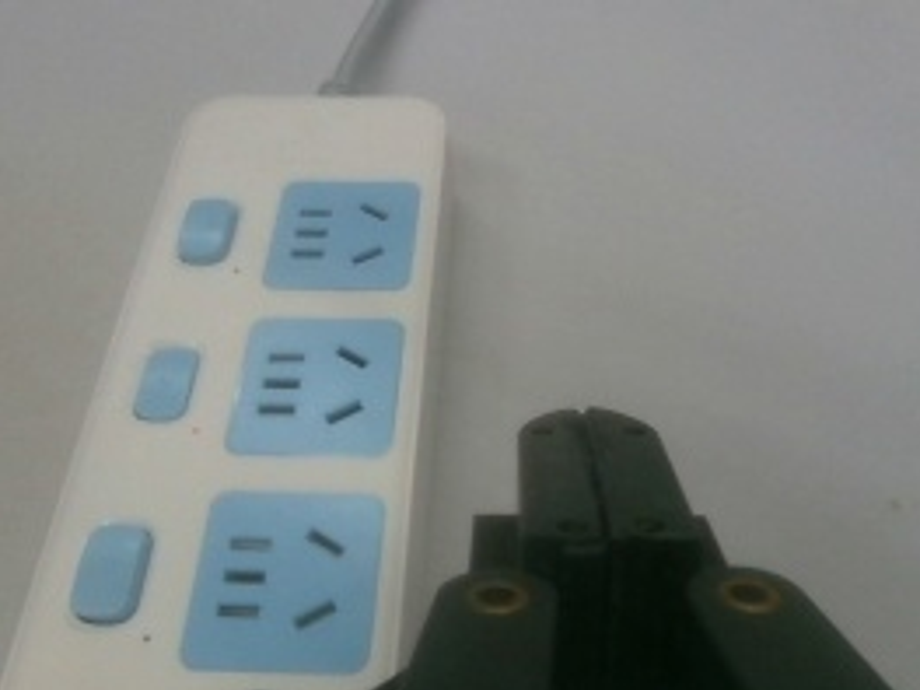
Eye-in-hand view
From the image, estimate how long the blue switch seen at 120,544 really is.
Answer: around 1.8 centimeters
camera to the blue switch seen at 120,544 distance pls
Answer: The depth is 14.3 centimeters.
